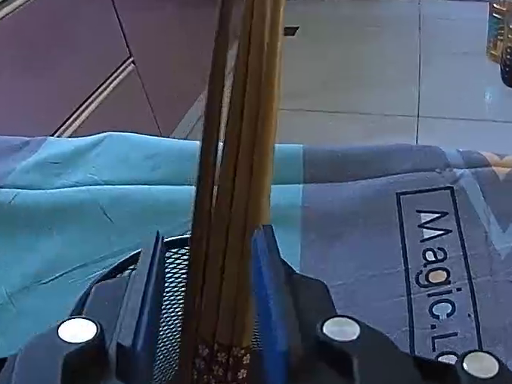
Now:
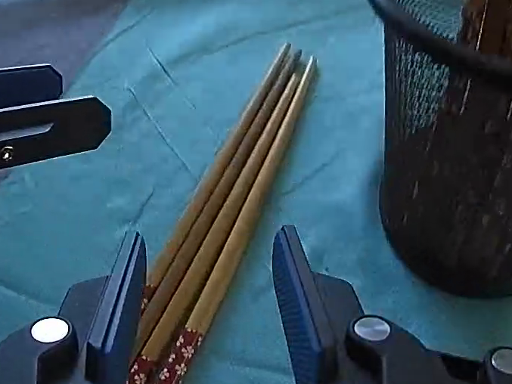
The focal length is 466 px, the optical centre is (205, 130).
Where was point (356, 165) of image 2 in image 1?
out of view
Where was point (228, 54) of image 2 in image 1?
[55, 290]
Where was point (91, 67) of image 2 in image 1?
out of view
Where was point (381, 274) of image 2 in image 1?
out of view
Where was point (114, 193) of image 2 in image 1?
out of view
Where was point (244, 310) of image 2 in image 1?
out of view
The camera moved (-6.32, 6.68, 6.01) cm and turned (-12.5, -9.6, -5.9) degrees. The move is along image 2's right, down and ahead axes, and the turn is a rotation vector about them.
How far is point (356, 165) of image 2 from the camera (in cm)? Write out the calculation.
Same point in image 1: out of view, so can't triangulate
Depth by eye: about 16.3 cm
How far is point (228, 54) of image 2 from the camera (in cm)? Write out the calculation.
Same point in image 1: (55, 290)
Lens distortion: too large to triangulate
Depth by eye: about 22.7 cm
